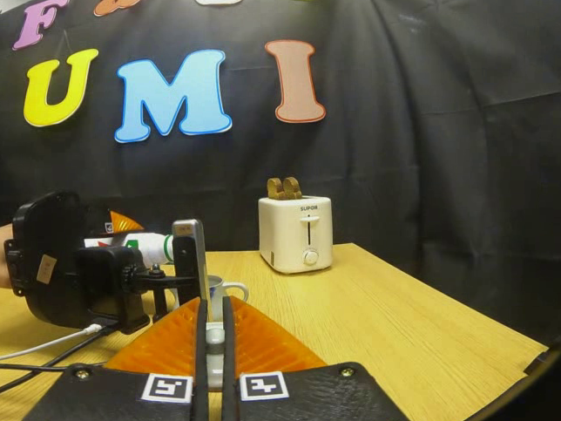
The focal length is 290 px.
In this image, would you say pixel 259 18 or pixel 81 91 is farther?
pixel 259 18

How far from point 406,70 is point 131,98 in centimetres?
87.3

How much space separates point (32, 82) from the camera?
0.580 meters

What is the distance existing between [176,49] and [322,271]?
844 millimetres

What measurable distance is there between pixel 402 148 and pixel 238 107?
0.504 metres

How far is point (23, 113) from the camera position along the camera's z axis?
0.579 metres

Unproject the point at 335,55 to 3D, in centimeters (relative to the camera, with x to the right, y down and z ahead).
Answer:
(22.0, -55.9, 77.2)

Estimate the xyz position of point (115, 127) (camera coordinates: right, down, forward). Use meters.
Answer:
(-0.482, -0.278, 0.679)

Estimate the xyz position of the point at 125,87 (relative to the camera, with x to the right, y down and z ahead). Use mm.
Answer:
(-462, -431, 673)

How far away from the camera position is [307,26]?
75.6 centimetres

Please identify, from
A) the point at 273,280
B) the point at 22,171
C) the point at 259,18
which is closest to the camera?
the point at 273,280

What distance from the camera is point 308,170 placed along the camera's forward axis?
803 mm

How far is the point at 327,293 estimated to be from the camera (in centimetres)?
44.2

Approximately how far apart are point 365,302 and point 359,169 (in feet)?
1.717

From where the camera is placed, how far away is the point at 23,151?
0.597 m

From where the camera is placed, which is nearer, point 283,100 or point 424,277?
point 424,277

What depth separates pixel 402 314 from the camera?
1.066 feet

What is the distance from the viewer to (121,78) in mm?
669

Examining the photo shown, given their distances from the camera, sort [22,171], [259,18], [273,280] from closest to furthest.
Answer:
[273,280], [22,171], [259,18]

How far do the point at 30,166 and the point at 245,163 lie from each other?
2.361ft

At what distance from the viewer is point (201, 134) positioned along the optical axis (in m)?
0.730

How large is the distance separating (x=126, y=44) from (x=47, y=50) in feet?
1.231
